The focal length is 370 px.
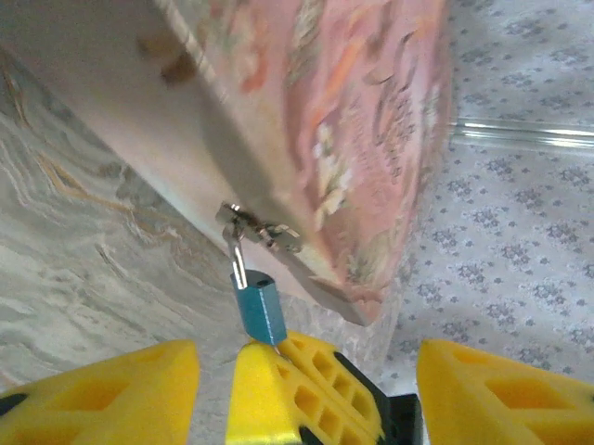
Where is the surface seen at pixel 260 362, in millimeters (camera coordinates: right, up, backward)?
(-16, -54, -140)

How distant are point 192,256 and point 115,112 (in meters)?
0.10

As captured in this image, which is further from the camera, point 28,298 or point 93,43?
point 28,298

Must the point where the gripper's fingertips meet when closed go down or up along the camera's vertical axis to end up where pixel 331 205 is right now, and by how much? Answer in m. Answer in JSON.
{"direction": "up", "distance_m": 0.042}

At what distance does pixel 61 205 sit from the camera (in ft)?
0.45

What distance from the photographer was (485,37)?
567mm

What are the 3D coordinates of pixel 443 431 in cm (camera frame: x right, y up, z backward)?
(3.0, -4.5, -7.7)

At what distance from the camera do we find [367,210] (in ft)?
0.57

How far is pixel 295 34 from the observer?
97mm

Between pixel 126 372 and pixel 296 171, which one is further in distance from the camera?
pixel 296 171

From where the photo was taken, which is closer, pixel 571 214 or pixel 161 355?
pixel 161 355

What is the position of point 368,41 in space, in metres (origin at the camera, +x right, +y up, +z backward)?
(0.025, 0.068, -0.135)

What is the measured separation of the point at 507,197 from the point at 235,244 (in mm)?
740

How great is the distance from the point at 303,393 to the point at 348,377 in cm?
2.7

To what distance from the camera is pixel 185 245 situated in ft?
0.64

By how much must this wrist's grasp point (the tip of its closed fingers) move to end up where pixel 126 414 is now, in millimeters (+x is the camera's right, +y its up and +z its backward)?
(-30, 4, 34)

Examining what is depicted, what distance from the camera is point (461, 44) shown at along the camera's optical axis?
594 millimetres

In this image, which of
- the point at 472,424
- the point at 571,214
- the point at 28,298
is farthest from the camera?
the point at 571,214

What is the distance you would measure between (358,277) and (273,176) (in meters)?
0.10

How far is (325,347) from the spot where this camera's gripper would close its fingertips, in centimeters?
7.3

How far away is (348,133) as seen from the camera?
0.14m

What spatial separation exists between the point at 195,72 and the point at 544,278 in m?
0.75

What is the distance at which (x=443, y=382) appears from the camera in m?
0.08

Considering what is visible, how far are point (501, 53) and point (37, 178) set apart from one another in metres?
0.67

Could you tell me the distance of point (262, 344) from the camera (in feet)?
0.47

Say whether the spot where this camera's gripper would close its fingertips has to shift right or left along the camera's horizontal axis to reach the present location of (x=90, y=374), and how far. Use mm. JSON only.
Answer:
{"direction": "left", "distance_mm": 43}

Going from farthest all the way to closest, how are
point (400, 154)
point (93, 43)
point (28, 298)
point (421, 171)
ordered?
1. point (421, 171)
2. point (400, 154)
3. point (28, 298)
4. point (93, 43)
